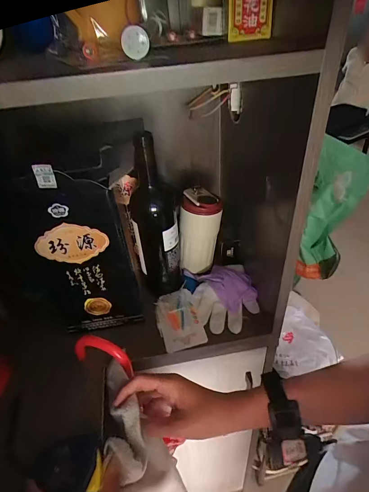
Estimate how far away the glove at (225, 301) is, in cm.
55.3
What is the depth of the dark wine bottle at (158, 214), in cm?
51.2
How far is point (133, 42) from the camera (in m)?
0.256
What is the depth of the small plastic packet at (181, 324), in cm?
52.2
